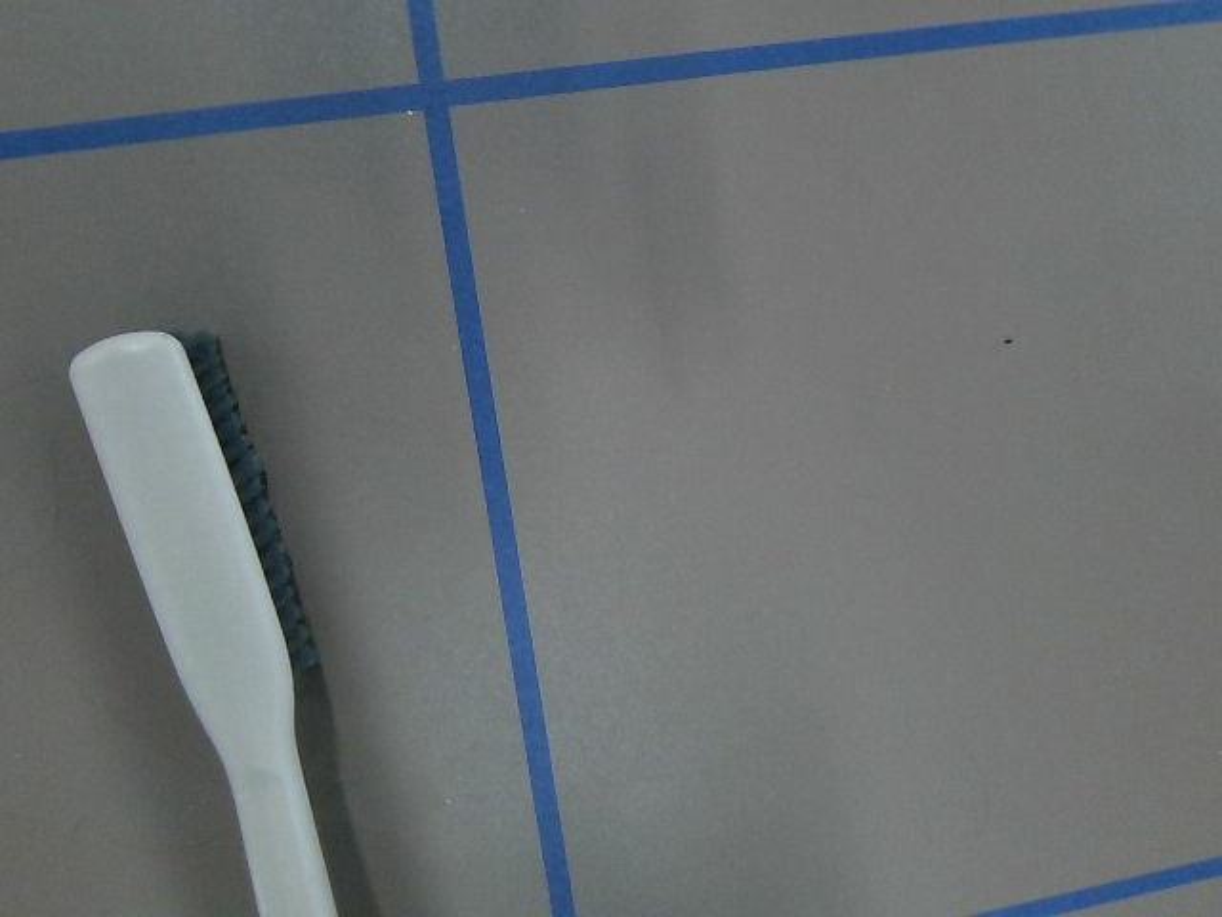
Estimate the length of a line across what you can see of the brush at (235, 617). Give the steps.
Actual size ≈ 20.4 cm
Edges: (134, 333), (326, 871)
Apparent size = √((326 - 134)² + (871 - 333)²) = 571 px
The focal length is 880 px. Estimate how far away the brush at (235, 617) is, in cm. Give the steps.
Distance from the camera = focal length · actual size / apparent size = 880 · 20.4 / 571 = 31.4 cm
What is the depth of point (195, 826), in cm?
36.5
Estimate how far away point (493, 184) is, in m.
0.355
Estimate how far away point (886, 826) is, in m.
0.403
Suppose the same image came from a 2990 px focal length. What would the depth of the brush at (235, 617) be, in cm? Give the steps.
Distance from the camera = focal length · actual size / apparent size = 2990 · 20.4 / 571 = 106.8 cm
